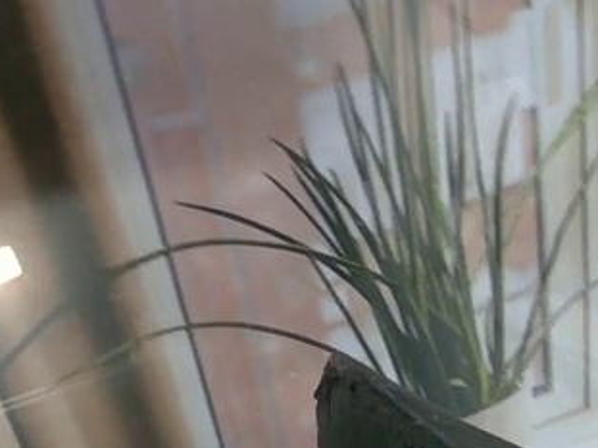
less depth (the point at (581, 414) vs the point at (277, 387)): The point at (277, 387).
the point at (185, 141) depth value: 8 inches.
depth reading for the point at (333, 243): 9 inches.
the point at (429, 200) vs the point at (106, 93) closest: The point at (106, 93).
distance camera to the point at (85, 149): 7 inches.
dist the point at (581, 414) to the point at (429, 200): 4 inches.
